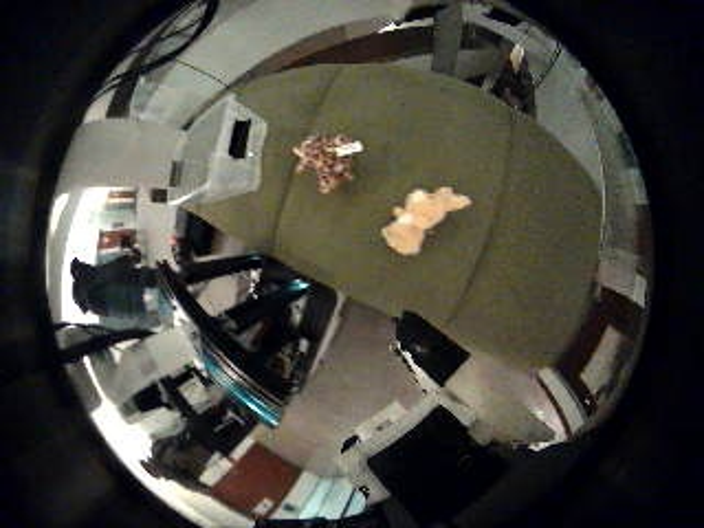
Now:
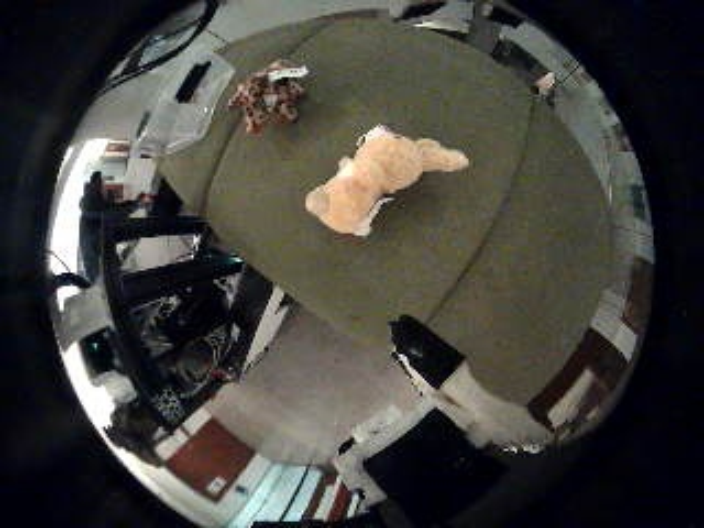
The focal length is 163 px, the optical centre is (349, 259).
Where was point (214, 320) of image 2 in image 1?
[282, 338]
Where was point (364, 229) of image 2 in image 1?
[415, 250]
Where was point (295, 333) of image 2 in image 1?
[346, 342]
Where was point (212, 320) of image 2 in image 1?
[280, 339]
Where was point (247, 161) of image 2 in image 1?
[315, 210]
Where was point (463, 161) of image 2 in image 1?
[468, 202]
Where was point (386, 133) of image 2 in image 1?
[422, 194]
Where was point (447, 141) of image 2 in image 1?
[457, 187]
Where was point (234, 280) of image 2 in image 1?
[301, 302]
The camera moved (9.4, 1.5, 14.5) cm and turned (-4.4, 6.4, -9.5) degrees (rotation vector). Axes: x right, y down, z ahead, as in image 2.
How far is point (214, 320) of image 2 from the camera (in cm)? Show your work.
Match in image 1: (282, 338)
Lens distortion: too large to triangulate
Depth ≈ 45.0 cm
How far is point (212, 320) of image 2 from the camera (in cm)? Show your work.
Match in image 1: (280, 339)
Lens distortion: too large to triangulate
Depth ≈ 44.2 cm
